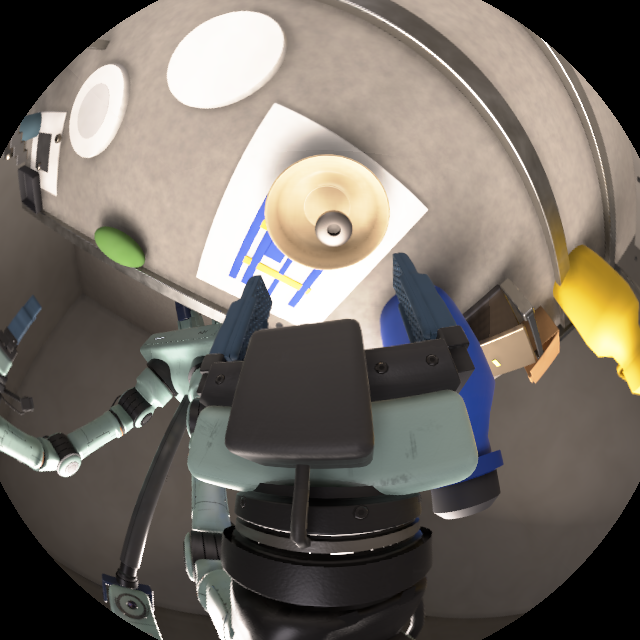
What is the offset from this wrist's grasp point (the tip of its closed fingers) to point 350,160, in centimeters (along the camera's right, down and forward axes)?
(2.7, -14.0, 3.0)

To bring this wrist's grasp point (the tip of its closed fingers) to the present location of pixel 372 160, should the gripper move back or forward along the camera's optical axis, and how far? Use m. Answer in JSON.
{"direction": "forward", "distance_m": 0.065}

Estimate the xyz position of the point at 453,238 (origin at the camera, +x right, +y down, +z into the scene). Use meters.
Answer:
(0.220, -0.135, 0.292)

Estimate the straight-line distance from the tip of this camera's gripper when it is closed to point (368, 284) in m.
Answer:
0.227

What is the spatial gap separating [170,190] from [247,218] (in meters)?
0.146

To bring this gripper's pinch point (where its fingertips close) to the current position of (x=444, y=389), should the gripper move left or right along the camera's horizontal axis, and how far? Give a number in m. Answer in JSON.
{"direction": "right", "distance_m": 0.034}

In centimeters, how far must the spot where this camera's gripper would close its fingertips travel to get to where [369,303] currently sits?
25.6

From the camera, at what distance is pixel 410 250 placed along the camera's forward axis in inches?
12.44

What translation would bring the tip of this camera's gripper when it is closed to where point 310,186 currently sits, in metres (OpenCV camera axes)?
(-0.018, -0.141, 0.086)

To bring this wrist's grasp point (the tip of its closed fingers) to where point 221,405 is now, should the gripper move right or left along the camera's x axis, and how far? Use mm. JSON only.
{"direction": "left", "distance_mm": 43}

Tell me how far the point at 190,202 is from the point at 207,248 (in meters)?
0.084

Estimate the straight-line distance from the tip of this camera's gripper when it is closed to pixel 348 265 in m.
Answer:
0.133

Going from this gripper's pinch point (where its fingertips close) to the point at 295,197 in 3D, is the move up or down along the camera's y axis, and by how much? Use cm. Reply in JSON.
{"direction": "up", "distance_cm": 12.9}

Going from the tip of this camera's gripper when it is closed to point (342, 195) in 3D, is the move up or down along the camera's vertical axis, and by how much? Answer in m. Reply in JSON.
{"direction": "up", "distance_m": 0.134}

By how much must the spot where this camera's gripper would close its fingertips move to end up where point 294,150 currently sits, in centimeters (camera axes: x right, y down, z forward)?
(-3.8, -18.5, 5.9)

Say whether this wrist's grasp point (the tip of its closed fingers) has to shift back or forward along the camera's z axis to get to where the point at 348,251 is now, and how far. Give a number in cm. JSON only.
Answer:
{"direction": "forward", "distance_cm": 13.2}

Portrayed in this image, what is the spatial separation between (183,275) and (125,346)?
1.882 meters

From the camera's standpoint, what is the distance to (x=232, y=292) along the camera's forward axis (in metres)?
0.377

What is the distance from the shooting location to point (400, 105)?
163mm

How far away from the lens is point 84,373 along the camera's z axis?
0.997 metres
